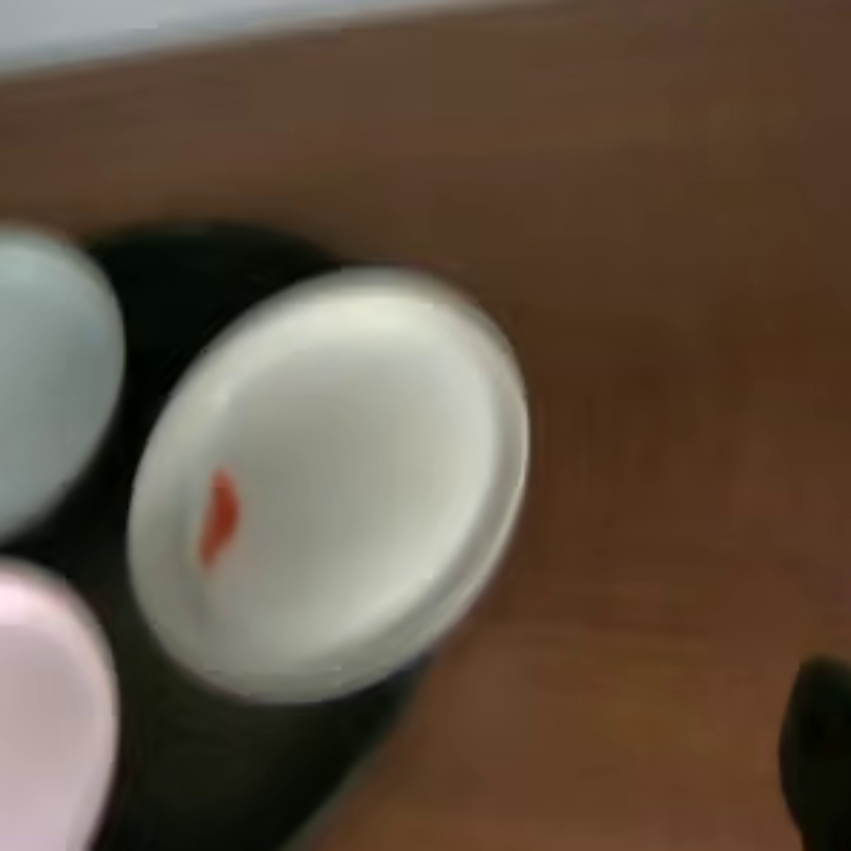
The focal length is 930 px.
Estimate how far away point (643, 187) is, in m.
0.481
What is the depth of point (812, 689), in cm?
9.0
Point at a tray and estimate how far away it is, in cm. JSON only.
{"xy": [236, 766], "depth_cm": 37.0}
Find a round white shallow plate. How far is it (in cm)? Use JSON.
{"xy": [330, 474], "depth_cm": 42.3}
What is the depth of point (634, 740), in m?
0.337
